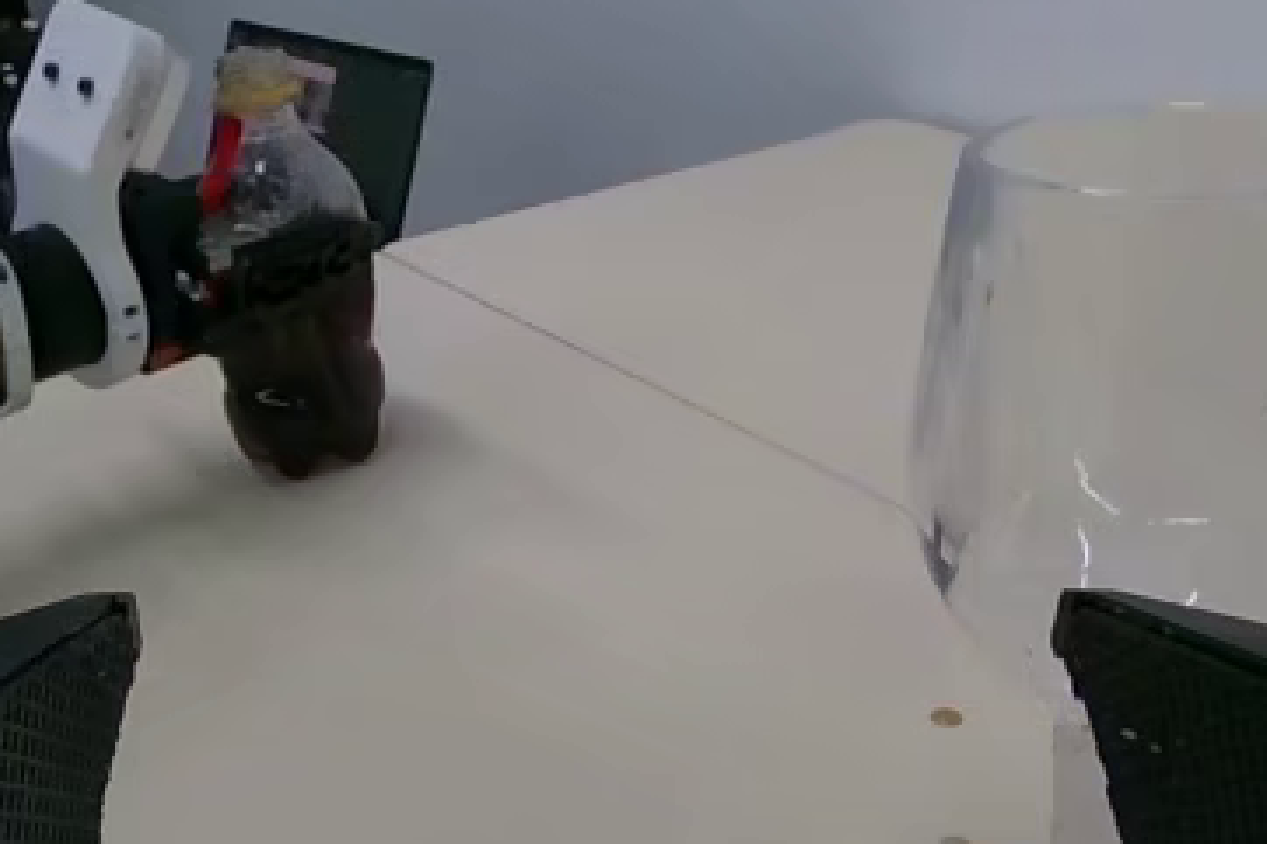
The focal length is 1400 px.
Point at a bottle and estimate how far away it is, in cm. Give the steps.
Pixel: (285, 208)
Edge pixels: (275, 51), (306, 474)
Apparent size = √((306 − 275)² + (474 − 51)²) = 424 px
Real size ≈ 14.9 cm
Distance from the camera = focal length × real size ÷ apparent size = 1400 × 14.9 ÷ 424 = 49.2 cm
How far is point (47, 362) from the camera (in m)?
0.446
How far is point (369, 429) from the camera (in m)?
0.524
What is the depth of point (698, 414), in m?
0.540
